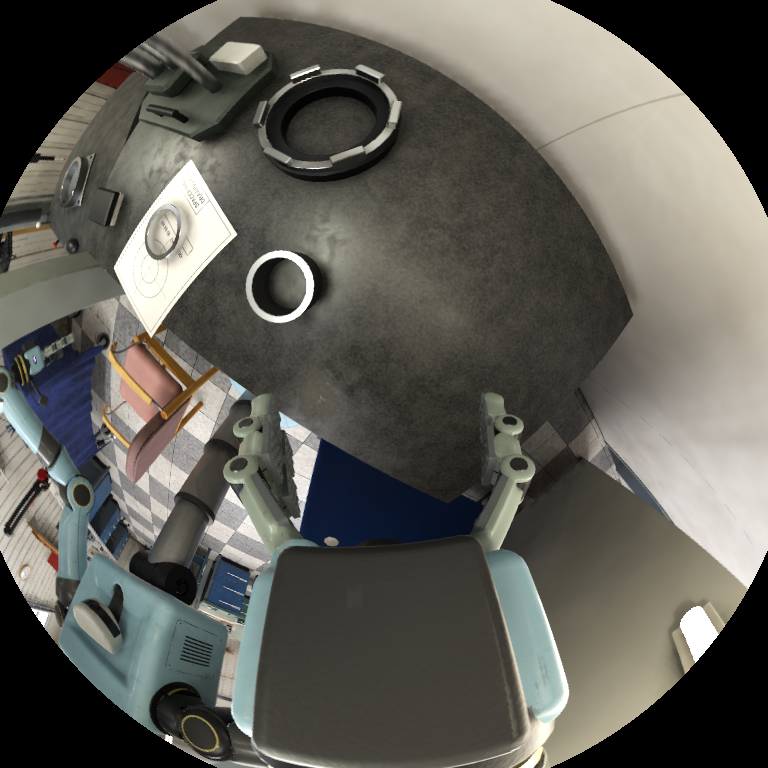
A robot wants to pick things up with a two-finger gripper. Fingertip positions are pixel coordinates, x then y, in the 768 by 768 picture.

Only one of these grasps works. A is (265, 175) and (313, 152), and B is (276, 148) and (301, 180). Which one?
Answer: A

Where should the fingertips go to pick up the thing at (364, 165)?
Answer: [[349, 144], [361, 178]]

